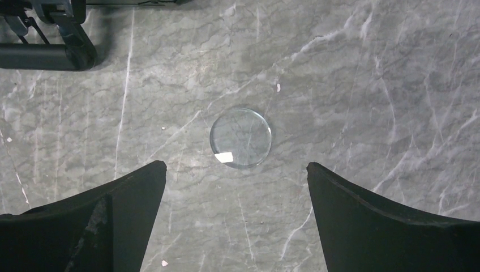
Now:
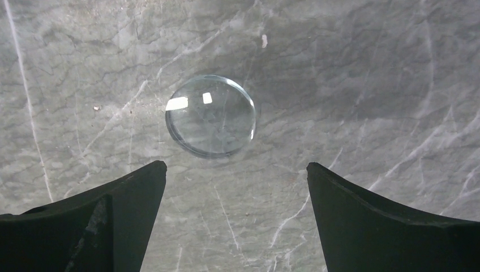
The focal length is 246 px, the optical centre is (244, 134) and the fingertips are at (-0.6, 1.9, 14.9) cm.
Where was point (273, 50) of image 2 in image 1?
[284, 93]
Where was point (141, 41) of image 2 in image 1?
[201, 85]
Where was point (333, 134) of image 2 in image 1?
[327, 154]
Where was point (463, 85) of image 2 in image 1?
[417, 121]
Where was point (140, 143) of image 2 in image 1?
[188, 155]
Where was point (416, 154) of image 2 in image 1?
[394, 174]
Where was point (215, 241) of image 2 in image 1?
[234, 249]
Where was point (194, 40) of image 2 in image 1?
[234, 86]
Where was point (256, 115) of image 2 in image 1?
[272, 137]
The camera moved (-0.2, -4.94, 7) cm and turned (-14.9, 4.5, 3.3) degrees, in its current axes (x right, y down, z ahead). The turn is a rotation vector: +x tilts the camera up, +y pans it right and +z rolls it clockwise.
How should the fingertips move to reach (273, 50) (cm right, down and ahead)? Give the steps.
Same point in image 1: (284, 93)
Lens distortion: small
Without the rotation = (284, 93) rotated by (14.9, -4.5, -3.3) degrees = (262, 21)
Disparity in y = 21 - 50 = -29 px
Pixels from centre = 21 - 134 = -113 px
Depth = (focal length * move down - pixels from centre * move ahead) / disparity = (246 * (-4.94) - (-113) * 7) / (-29) = (-1215.24 - (-791)) / (-29) = -424.24 / (-29) = 14.6 cm
Right of the camera = (x - centre x) * depth / focal length = (273 - 244) * 14.6 / 246 = 1.7 cm
Down from the camera = (y - centre y) * depth / focal length = (50 - 134) * 14.6 / 246 = -5.0 cm
Offset = (right, down, depth) - fingertips = (1.7, -5.0, 14.6) - (-0.6, 1.9, 14.9) = (2.3, -6.9, -0.3) cm
Between the fingers? no
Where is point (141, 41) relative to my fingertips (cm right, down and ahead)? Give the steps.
Same point in image 1: (201, 85)
Lens distortion: small
Without the rotation = (201, 85) rotated by (14.9, -4.5, -3.3) degrees = (171, 15)
Disparity in x = 171 - 141 = 30 px
Pixels from centre = 171 - 244 = -73 px
Depth = (focal length * move right - pixels from centre * move ahead) / disparity = (246 * (-0.2) - (-73) * 7) / 30 = (-49.2 - (-511)) / 30 = 461.8 / 30 = 15.4 cm
Right of the camera = (x - centre x) * depth / focal length = (141 - 244) * 15.4 / 246 = -6.4 cm
Down from the camera = (y - centre y) * depth / focal length = (41 - 134) * 15.4 / 246 = -5.8 cm
Offset = (right, down, depth) - fingertips = (-6.4, -5.8, 15.4) - (-0.6, 1.9, 14.9) = (-5.8, -7.7, 0.5) cm
Between the fingers? no
